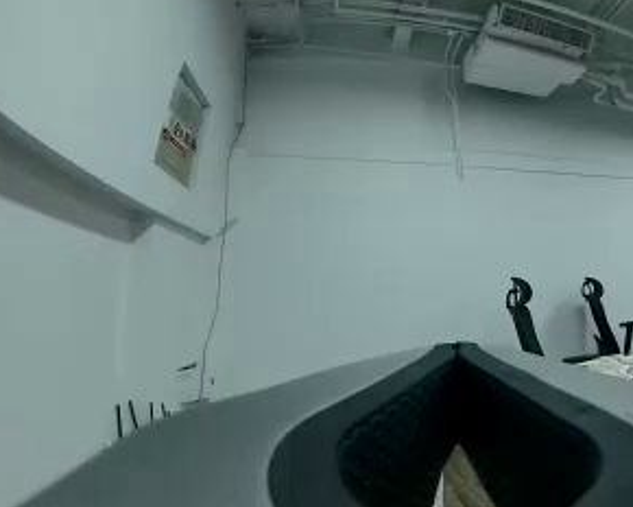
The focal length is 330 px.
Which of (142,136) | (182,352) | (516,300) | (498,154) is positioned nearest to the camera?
(142,136)

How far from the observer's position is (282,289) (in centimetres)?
224.1

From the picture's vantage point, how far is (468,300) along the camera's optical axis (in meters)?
2.116

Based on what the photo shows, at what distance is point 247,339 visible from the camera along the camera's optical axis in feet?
7.286

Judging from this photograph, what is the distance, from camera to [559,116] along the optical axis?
7.187 feet

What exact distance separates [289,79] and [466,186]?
5.212ft

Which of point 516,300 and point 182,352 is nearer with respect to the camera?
point 516,300

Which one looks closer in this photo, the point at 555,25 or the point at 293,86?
the point at 555,25

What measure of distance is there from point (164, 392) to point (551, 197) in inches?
112.38

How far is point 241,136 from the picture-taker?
7.846 feet

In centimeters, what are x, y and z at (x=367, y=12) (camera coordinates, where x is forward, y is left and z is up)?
(187.9, -23.6, 161.1)

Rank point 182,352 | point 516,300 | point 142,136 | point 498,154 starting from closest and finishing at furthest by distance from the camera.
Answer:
point 142,136 < point 516,300 < point 182,352 < point 498,154

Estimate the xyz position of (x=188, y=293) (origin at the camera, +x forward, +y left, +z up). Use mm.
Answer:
(2028, 736, -238)

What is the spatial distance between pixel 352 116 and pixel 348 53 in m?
0.538

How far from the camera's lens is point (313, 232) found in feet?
7.436

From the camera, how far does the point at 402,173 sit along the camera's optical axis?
226.2 centimetres

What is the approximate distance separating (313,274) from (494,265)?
1258 mm

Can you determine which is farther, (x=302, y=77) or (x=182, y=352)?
(x=302, y=77)

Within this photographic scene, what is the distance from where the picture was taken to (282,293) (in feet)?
7.341

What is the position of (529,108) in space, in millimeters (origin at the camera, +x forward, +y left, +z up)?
(2224, -1758, 1235)

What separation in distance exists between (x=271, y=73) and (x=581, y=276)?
294.0 cm

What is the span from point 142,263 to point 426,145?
6.313ft

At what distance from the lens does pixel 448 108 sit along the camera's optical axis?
228.5 cm
